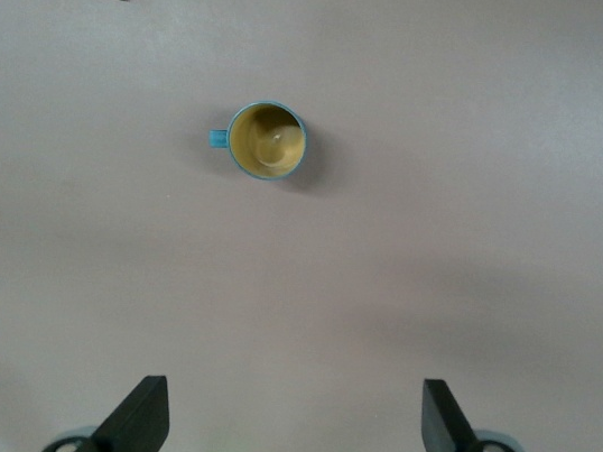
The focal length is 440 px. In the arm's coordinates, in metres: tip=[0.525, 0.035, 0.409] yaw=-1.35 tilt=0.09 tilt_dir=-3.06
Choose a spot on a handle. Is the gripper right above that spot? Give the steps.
Handle: pixel (216, 139)
Going straight down, the gripper lands at: (320, 211)
Gap right in the picture ≈ -0.117 m
Gap up in the picture ≈ 0.093 m
Picture right, in the arm's axes = (cos(yaw), sin(yaw)) = (cos(-1.35), sin(-1.35)) = (0.219, -0.976)
Picture up, in the arm's axes = (-sin(yaw), cos(yaw)) = (0.976, 0.219)
Move = gap right · picture right + gap up · picture up = -0.117 · (0.219, -0.976) + 0.093 · (0.976, 0.219) = (0.065, 0.135) m
Goal = tip + move = (0.525, 0.035) + (0.065, 0.135) = (0.590, 0.170) m
Distance to move = √(0.065² + 0.135²) = 0.150 m
Lined up (within 0.02 m)? 0.150 ≥ 0.02, so no
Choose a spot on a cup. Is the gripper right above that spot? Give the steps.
Cup: pixel (263, 138)
Going straight down, the gripper lands at: (320, 211)
Gap right in the picture ≈ -0.069 m
Gap up in the picture ≈ 0.094 m
Picture right, in the arm's axes = (cos(yaw), sin(yaw)) = (cos(-1.35), sin(-1.35)) = (0.219, -0.976)
Picture up, in the arm's axes = (-sin(yaw), cos(yaw)) = (0.976, 0.219)
Move = gap right · picture right + gap up · picture up = -0.069 · (0.219, -0.976) + 0.094 · (0.976, 0.219) = (0.077, 0.088) m
Goal = tip + move = (0.525, 0.035) + (0.077, 0.088) = (0.602, 0.123) m
Distance to move = √(0.077² + 0.088²) = 0.117 m
Lined up (within 0.02 m)? 0.117 ≥ 0.02, so no
